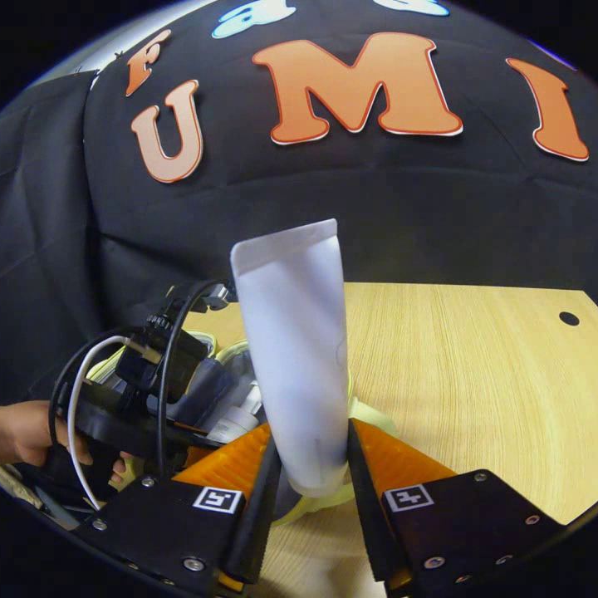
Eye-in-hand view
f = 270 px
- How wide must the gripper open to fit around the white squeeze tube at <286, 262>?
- 3 centimeters
